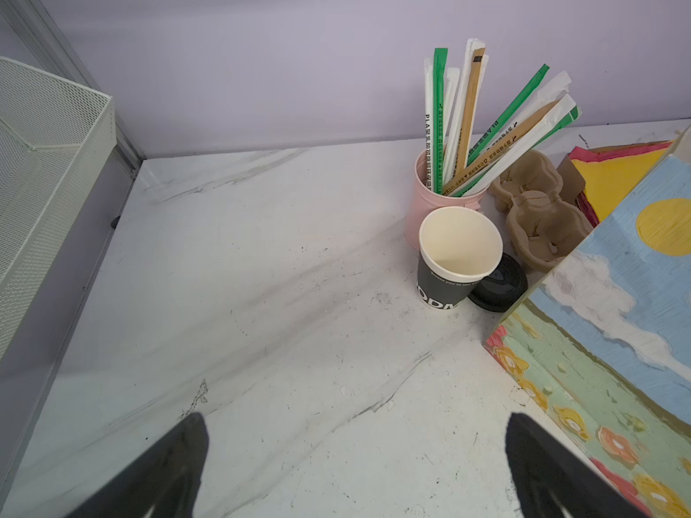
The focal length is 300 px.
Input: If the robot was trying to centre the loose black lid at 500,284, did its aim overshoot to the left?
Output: yes
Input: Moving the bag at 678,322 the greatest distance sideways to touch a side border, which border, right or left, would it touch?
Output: left
